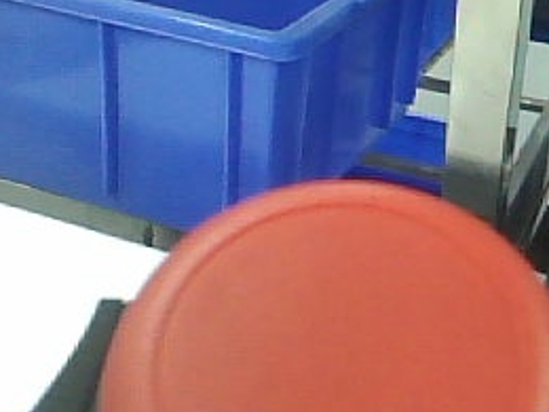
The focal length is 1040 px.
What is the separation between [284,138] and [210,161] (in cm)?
5.7

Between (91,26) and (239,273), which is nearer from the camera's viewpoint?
(239,273)

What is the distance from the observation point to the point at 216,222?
99 mm

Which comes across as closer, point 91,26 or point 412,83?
point 91,26

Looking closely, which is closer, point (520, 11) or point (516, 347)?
point (516, 347)

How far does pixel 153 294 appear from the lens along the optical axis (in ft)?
0.308

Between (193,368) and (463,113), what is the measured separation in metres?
0.554

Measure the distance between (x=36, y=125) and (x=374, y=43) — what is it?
0.263 meters

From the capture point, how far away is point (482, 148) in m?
0.636

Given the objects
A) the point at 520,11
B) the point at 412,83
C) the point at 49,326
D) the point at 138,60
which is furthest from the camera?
the point at 412,83

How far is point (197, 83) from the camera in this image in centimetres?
69.9

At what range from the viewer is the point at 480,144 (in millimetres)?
634

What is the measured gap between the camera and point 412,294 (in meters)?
0.092

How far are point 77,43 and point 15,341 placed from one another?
0.211 metres

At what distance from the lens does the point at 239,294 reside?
0.303 ft

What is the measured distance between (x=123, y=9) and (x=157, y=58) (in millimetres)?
40

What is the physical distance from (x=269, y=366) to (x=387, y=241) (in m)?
0.017

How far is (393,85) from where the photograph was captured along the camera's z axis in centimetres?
88.6

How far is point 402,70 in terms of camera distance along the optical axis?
89.2 centimetres

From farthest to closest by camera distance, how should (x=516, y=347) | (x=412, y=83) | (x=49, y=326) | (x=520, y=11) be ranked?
1. (x=412, y=83)
2. (x=49, y=326)
3. (x=520, y=11)
4. (x=516, y=347)

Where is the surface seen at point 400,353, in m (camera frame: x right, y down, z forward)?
(0.010, 0.012, 0.087)

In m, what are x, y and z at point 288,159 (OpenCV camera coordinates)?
(0.010, -0.032, 0.719)

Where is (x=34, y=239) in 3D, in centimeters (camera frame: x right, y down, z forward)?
(-15.6, 2.1, 70.4)
